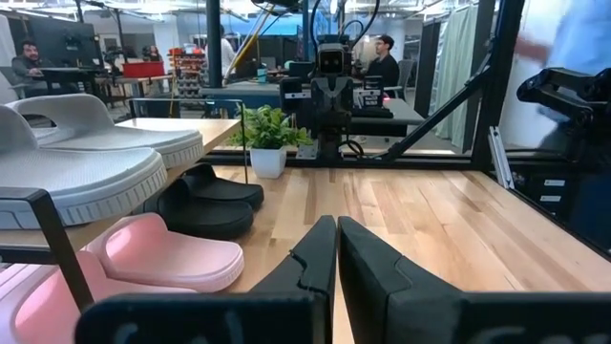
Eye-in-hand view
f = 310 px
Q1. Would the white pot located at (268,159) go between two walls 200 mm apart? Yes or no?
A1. Yes

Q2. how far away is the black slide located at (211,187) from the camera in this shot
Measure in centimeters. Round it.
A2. 57 cm

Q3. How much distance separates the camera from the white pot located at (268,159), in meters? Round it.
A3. 0.69 m

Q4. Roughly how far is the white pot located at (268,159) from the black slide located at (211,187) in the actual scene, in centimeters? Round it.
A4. 16 cm

